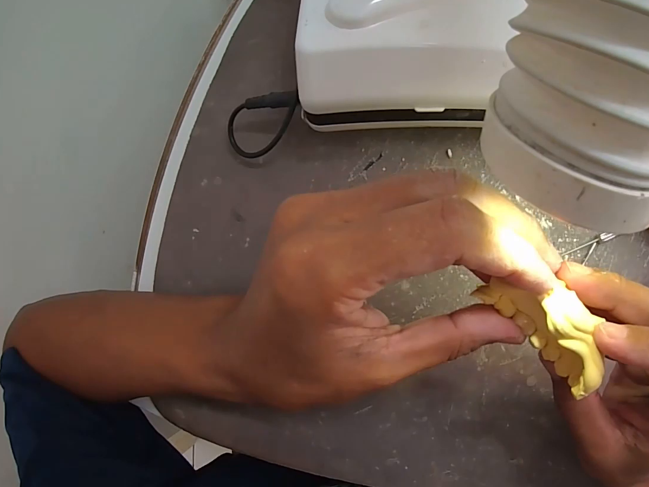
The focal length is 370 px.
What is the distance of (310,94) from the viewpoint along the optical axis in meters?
0.166

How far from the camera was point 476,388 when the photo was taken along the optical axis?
184mm

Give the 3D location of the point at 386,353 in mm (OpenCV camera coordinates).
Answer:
(21, 38, 121)

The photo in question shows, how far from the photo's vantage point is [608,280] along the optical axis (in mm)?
96

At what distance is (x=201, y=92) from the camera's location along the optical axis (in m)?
0.229

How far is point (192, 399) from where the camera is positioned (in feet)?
0.706

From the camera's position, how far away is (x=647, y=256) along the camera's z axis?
171 mm

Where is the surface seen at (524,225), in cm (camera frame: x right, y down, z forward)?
(6.2, -0.6, 10.1)

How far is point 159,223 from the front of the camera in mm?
225

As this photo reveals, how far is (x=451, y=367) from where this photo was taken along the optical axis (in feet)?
0.620

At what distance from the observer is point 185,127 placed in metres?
0.230
